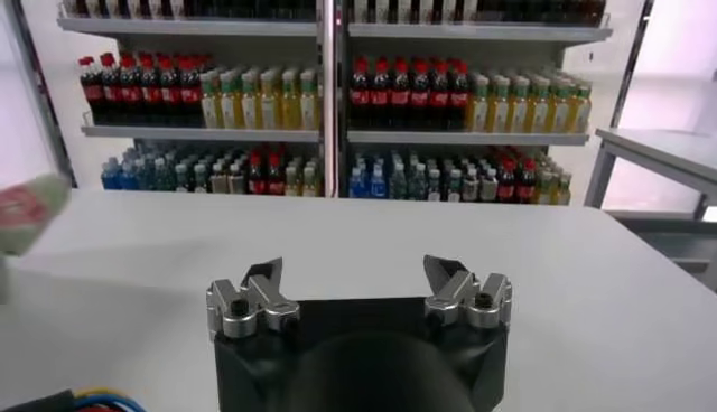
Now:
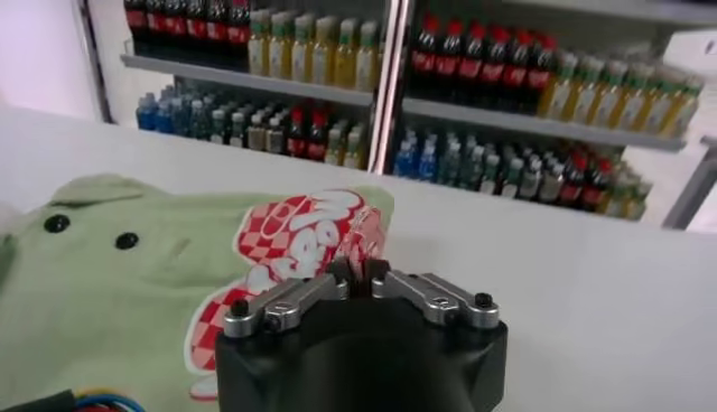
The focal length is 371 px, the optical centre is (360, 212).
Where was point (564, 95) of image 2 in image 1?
[483, 110]
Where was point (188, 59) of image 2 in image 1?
[147, 123]
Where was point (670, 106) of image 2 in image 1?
[569, 108]
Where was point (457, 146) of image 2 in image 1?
[402, 166]
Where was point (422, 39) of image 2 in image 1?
[356, 78]
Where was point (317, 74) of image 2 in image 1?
[267, 120]
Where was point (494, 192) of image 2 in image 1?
[441, 199]
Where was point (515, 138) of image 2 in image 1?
[453, 151]
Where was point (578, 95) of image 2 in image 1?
[495, 108]
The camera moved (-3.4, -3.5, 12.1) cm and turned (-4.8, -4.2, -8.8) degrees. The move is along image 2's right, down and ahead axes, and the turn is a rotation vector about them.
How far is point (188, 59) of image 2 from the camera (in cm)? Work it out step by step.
Match in image 1: (147, 123)
Lens distortion: small
With the camera's turn undone = (147, 123) rotated by (4.8, 4.2, 8.8) degrees = (195, 64)
Parallax in x = 195 - 188 = 7 px, too small to triangulate
Depth by eye: about 124.0 cm
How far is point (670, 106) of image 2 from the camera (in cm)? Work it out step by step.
Match in image 1: (569, 108)
Lens distortion: small
With the camera's turn undone = (569, 108) rotated by (4.8, 4.2, 8.8) degrees = (629, 106)
Parallax in x = 629 - 670 = -41 px
Pixels from centre = 629 - 360 = 269 px
Depth = (focal length * move right - pixels from centre * move ahead) / parallax = (371 * (-3.4) - 269 * 12.1) / (-41) = (-1261.4 - 3254.9) / (-41) = -4516.3 / (-41) = 110.2 cm
